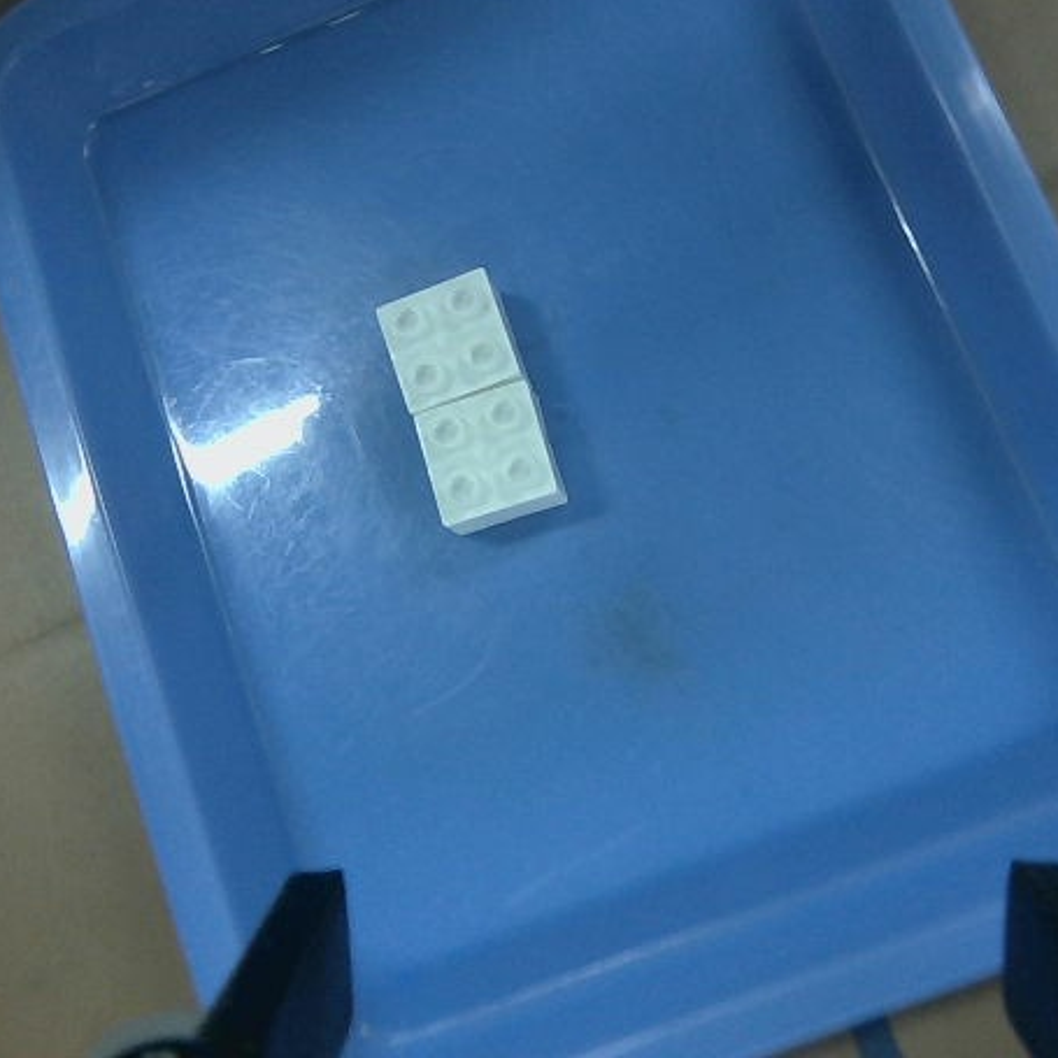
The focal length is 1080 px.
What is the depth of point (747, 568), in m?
0.291
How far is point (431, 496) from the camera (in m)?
0.305
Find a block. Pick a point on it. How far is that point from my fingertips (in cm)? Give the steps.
Where the fingertips would meet: pixel (672, 897), depth: about 16.0 cm
Block: pixel (489, 463), depth: about 28.3 cm
Forward = object depth - fingertip depth = 28.3 - 16.0 = 12.3 cm
Right of the fingertips: about -4.0 cm
Down from the fingertips: about -6.8 cm
Straight-line distance = sqrt(forward^2 + right^2 + down^2) = sqrt(12.3^2 + (-4.0)^2 + (-6.8)^2) = 14.6 cm
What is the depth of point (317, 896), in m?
0.135
